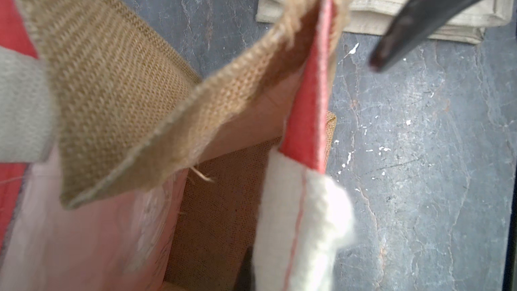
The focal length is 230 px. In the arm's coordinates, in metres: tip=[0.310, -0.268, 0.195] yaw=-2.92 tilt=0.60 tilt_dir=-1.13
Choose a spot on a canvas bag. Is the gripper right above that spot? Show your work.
Canvas bag: pixel (89, 39)
Where the gripper would land: (283, 186)
Gap right in the image ≈ -0.056 m
Gap up in the image ≈ 0.076 m
Image right, in the arm's axes = (cos(yaw), sin(yaw)) = (cos(-2.92), sin(-2.92)) = (-0.976, -0.220)
Image up, in the arm's axes = (-sin(yaw), cos(yaw)) = (0.220, -0.976)
Move = gap right × image right + gap up × image up = -0.056 × (-0.976, -0.220) + 0.076 × (0.220, -0.976) = (0.071, -0.062) m
Goal = tip + move = (0.310, -0.268) + (0.071, -0.062) = (0.381, -0.330) m
Distance to move = √(0.071² + (-0.062)²) = 0.094 m
Lined up (within 0.02 m)? 0.094 ≥ 0.02, so no
